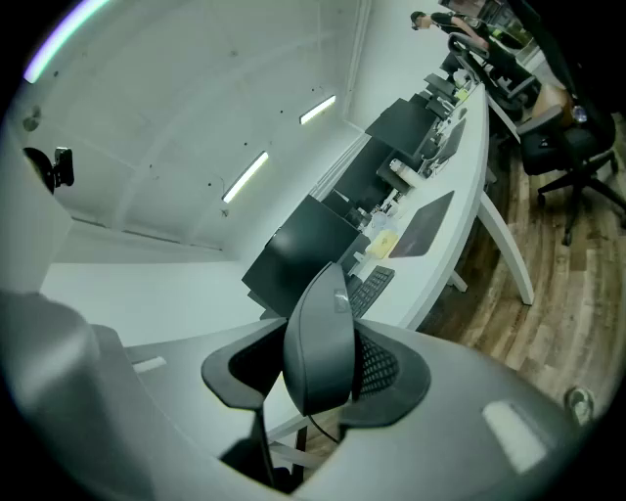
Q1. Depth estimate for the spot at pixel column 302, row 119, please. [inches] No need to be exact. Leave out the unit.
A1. 97

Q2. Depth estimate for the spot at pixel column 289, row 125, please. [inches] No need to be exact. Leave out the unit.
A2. 116

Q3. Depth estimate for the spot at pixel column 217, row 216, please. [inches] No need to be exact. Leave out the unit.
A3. 126

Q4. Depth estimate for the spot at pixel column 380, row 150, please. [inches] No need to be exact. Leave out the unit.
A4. 40

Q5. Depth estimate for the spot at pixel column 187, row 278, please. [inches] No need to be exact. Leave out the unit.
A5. 78

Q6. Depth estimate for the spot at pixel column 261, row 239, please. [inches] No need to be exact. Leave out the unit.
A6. 148

